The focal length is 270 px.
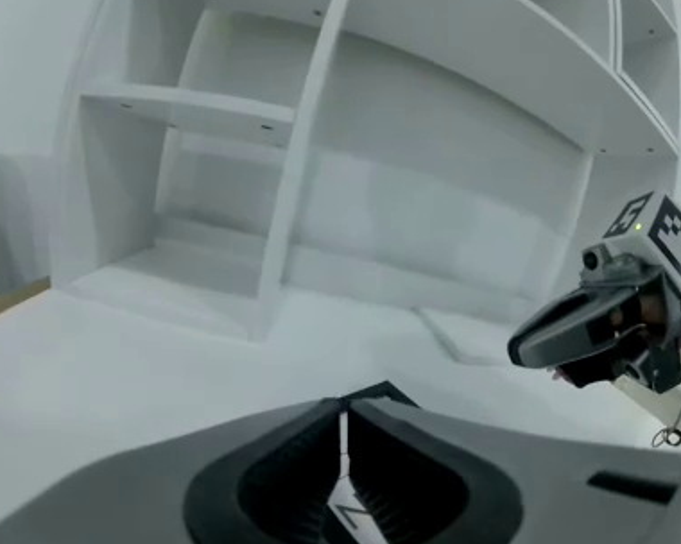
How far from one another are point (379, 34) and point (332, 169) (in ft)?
0.90

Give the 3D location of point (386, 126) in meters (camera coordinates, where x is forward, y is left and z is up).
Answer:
(0.501, -0.090, 0.294)

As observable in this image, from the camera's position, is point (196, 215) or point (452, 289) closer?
point (196, 215)

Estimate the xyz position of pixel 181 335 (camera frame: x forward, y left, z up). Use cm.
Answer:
(27.7, 17.8, -7.1)

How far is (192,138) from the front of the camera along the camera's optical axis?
0.47m

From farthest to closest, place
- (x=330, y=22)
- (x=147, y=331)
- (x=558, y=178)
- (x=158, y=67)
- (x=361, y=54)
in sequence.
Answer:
(x=558, y=178), (x=361, y=54), (x=158, y=67), (x=147, y=331), (x=330, y=22)

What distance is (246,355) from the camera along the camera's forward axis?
280mm

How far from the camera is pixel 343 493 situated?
149 millimetres

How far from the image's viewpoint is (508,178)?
21.62 inches

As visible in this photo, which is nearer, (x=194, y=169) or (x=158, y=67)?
(x=158, y=67)

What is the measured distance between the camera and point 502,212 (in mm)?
569

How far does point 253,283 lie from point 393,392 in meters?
0.28

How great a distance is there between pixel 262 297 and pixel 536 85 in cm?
59.9

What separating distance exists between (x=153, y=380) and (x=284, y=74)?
0.52 m

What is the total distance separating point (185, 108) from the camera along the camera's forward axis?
250 millimetres

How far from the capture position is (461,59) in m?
0.40

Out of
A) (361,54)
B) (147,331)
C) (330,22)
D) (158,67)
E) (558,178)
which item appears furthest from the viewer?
(558,178)

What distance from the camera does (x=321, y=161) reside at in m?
0.51

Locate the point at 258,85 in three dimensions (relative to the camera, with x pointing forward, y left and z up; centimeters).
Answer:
(43.9, 15.4, 34.9)

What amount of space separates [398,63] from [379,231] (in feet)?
1.17

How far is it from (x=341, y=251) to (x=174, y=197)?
14.03 inches

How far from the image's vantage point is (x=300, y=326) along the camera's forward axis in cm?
37.6
